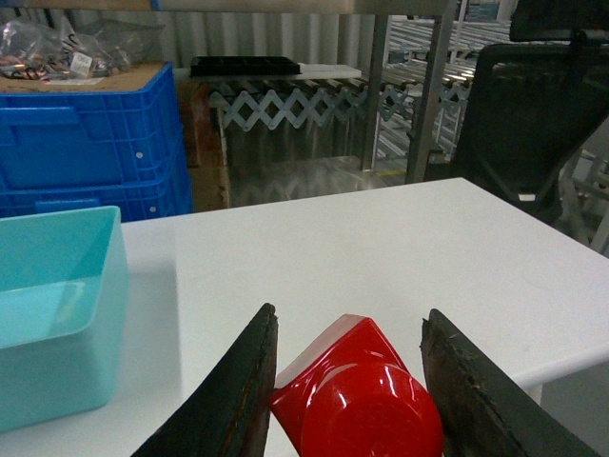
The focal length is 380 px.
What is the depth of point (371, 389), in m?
0.073
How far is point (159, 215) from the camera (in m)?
0.733
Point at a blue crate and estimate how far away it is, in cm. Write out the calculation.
Pixel: (62, 138)
Edge pixels: (80, 92), (95, 185)
Span in the image = √((95 − 80)² + (185 − 92)²) = 94 px
Actual span ≈ 15.7 cm
Depth = focal length × actual span / span in the image = 380 × 15.7 / 94 = 63.5 cm
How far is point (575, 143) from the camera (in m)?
1.121
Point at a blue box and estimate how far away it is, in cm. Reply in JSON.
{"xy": [64, 275], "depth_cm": 50.3}
